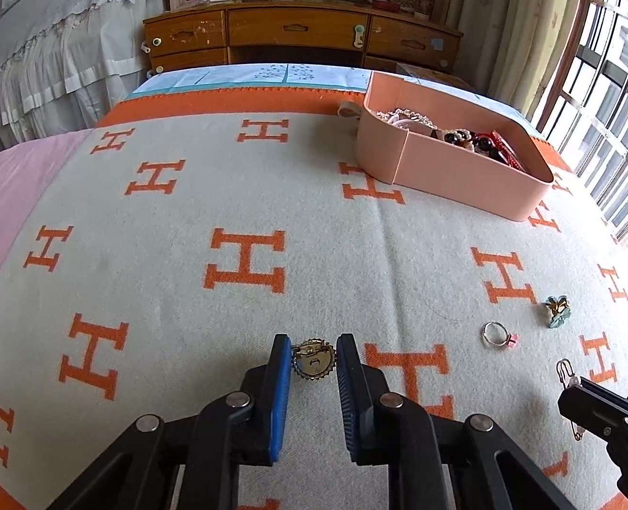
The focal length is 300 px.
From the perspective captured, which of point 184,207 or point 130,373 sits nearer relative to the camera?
point 130,373

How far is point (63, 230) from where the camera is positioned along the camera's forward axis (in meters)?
0.174

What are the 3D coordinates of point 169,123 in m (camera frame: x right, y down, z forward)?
(-0.153, -0.143, 0.267)

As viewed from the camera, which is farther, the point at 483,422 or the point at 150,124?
the point at 150,124

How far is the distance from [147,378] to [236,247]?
0.300ft

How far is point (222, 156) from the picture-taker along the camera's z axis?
0.228m

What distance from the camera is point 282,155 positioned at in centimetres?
23.2

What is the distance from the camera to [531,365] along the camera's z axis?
135 mm

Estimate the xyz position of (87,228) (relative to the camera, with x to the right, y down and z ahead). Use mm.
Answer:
(-172, -23, 176)

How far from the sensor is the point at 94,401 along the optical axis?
0.356 ft

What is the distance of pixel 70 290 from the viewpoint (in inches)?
5.70

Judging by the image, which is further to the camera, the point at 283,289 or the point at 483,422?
the point at 283,289

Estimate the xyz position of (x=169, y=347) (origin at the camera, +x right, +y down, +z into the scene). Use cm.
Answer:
(-7.4, 4.7, 13.3)

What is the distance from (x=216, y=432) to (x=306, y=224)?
0.142 meters

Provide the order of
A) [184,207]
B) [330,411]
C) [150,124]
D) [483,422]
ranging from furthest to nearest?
[150,124] → [184,207] → [330,411] → [483,422]

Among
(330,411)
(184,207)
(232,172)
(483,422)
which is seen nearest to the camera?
(483,422)

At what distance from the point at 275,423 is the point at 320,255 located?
0.113 m

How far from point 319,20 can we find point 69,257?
40.79 inches

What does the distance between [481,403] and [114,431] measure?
188 mm

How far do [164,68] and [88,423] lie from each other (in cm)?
124.6

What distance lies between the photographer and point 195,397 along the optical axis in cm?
11.9

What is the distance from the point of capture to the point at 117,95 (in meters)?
0.875

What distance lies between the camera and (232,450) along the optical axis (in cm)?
6.2
